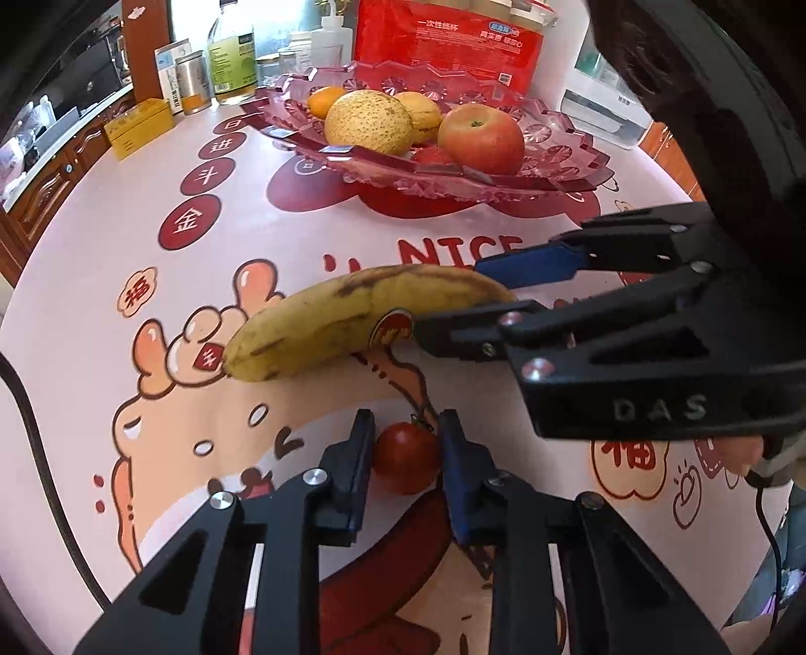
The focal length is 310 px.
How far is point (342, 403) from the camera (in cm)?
13.0
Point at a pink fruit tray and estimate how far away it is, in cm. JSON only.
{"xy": [563, 160], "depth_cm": 18.7}
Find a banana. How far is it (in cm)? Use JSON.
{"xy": [353, 312], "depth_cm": 11.6}
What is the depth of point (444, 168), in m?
0.110
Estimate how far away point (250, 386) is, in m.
0.128
